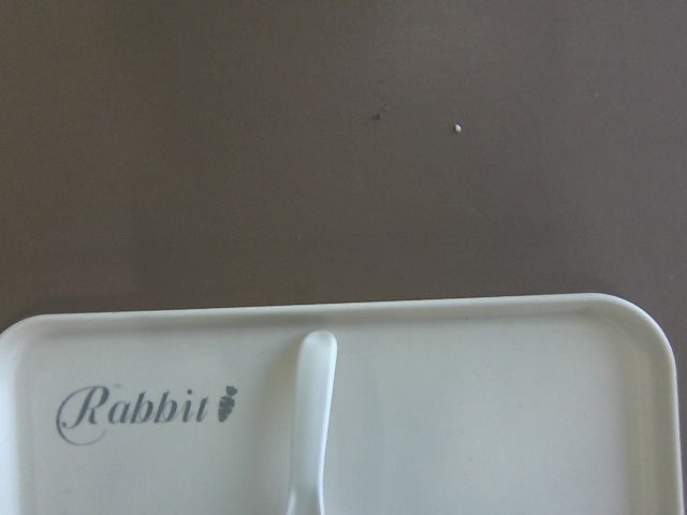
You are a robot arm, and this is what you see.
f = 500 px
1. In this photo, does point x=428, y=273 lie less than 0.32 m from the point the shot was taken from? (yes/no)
yes
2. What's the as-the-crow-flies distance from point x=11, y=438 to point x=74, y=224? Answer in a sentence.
My estimate is 0.105 m.
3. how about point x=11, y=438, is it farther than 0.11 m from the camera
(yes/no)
yes
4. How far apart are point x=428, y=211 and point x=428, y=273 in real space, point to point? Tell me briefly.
Estimated: 0.028 m.
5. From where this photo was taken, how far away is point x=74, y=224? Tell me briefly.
Close to 0.237 m.
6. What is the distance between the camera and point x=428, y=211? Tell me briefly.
Estimated at 0.227 m.
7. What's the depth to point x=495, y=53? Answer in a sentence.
The depth is 0.226 m.
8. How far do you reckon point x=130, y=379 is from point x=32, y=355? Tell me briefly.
Looks like 0.048 m.
